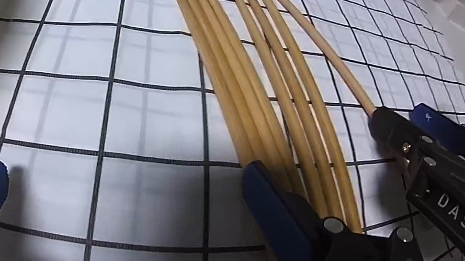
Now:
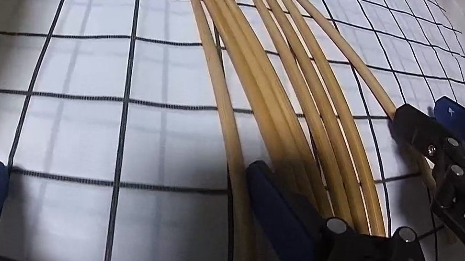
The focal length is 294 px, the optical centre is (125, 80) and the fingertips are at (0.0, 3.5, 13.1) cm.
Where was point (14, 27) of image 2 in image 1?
[9, 14]
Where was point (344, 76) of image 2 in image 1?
[317, 66]
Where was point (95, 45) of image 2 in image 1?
[84, 31]
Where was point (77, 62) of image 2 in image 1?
[67, 46]
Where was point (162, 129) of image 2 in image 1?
[144, 107]
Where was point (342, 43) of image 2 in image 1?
[317, 37]
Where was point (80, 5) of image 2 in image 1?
out of view
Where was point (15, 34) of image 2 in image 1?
[10, 20]
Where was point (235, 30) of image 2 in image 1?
[213, 22]
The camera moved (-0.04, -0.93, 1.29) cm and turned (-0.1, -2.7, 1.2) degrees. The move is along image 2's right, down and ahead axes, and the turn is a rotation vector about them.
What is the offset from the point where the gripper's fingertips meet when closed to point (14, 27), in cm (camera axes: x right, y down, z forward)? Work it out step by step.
Match in image 1: (9, 14)
Lens distortion: too large to triangulate
Estimated depth ≈ 16.3 cm
Right of the camera ≈ -6.6 cm
Down from the camera ≈ -3.1 cm
Offset = (right, down, depth) − fingertips = (-6.6, -3.1, 16.3) − (0.0, 3.5, 13.1) = (-6.6, -6.6, 3.2) cm
Would the fingertips close on that exact spot? no
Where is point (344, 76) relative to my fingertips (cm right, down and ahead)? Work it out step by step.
Match in image 1: (317, 66)
Lens distortion: too large to triangulate
Estimated depth ≈ 14.0 cm
Right of the camera ≈ 13.1 cm
Down from the camera ≈ -0.2 cm
Offset = (right, down, depth) − fingertips = (13.1, -0.2, 14.0) − (0.0, 3.5, 13.1) = (13.1, -3.7, 0.9) cm
Would the fingertips close on that exact spot? no
